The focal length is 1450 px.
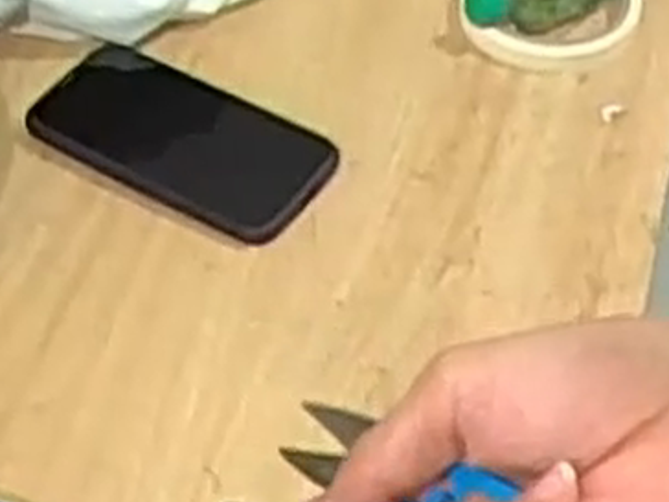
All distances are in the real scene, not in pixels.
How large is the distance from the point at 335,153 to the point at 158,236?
0.10 m

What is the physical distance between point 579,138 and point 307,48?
0.16 m

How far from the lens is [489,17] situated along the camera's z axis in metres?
0.78

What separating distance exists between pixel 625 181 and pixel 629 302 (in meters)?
0.07

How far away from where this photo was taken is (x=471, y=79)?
0.78 meters

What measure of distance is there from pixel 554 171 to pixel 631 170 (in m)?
0.04

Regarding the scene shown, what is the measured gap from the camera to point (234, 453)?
0.62 meters

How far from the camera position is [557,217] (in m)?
0.71

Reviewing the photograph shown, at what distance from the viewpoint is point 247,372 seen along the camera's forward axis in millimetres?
641

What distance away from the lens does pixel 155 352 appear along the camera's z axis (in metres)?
0.66

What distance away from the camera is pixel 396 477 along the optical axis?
0.41 metres

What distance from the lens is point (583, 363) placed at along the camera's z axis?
0.40m

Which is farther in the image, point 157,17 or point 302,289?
point 157,17

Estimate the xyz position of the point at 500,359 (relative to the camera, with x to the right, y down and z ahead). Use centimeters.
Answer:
(4.6, 3.0, 40.8)

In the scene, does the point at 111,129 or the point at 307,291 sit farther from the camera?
the point at 111,129

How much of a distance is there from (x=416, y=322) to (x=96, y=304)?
0.15 meters

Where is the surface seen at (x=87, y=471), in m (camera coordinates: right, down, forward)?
(-0.106, 0.094, 0.613)

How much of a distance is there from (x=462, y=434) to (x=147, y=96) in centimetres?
40.2

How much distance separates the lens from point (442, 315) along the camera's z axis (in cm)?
67.9

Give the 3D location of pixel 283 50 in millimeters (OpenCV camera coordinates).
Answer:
(-28, -109, 799)
